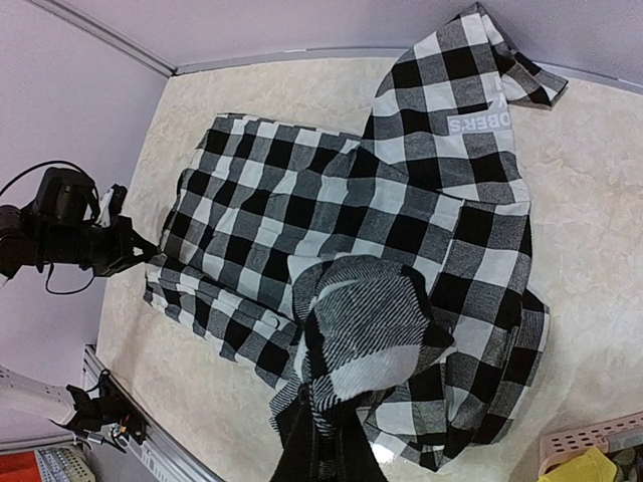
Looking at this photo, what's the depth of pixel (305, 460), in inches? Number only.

2.5

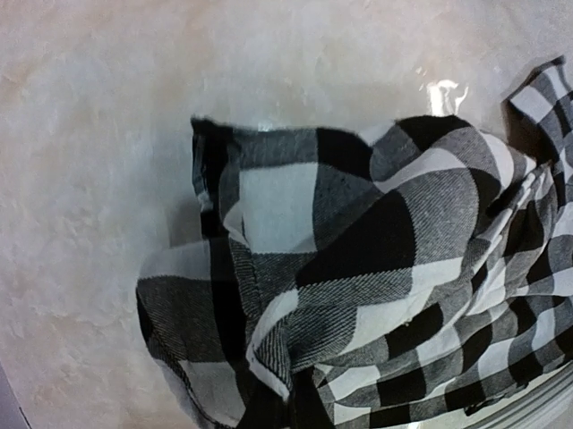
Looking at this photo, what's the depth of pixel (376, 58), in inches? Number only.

8.1

